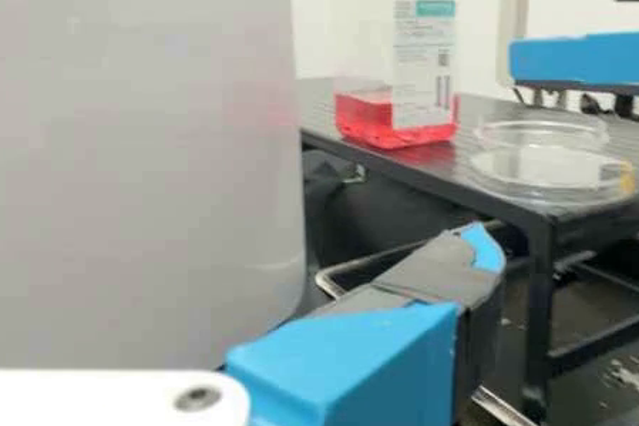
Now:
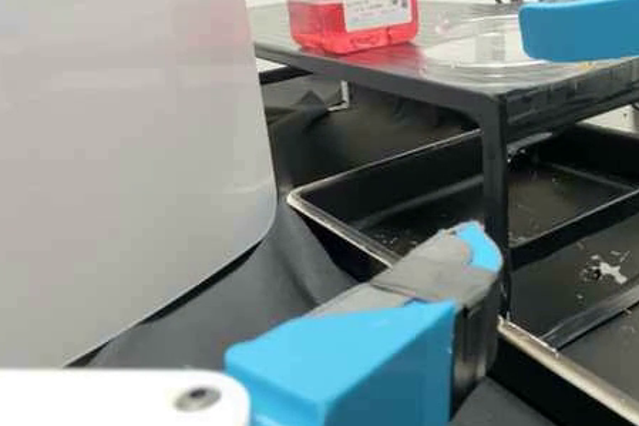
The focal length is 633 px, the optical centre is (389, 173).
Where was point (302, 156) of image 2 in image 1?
[323, 228]
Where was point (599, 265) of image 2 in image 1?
[620, 372]
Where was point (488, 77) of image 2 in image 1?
[535, 193]
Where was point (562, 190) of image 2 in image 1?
[579, 287]
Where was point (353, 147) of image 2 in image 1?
[372, 225]
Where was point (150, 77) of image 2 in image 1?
[206, 160]
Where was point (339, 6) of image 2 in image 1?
[388, 106]
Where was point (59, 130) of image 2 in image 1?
[121, 208]
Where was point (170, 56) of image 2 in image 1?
[226, 140]
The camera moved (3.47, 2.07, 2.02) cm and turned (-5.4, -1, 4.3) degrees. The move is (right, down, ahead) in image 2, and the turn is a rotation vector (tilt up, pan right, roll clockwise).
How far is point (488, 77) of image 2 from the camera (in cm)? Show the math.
In image 1: (535, 193)
Lens distortion: small
Without the rotation = (535, 193) rotated by (5.4, 1, -4.3) degrees = (546, 122)
Parallax in x = 546 − 488 = 58 px
Pixels from centre = 546 − 389 = 157 px
Depth = (focal length × move right − pixels from centre × move ahead) / parallax = (633 × 3.47 − 157 × 2.02) / 58 = (2196.51 − 317.14) / 58 = 1879.37 / 58 = 32.4 cm
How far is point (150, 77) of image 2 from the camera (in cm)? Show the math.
In image 1: (206, 160)
Lens distortion: small
Without the rotation = (206, 160) rotated by (5.4, 1, -4.3) degrees = (214, 114)
Parallax in x = 214 − 150 = 64 px
Pixels from centre = 214 − 389 = -175 px
Depth = (focal length × move right − pixels from centre × move ahead) / parallax = (633 × 3.47 − (-175) × 2.02) / 64 = (2196.51 − (-353.5)) / 64 = 2550.01 / 64 = 39.8 cm
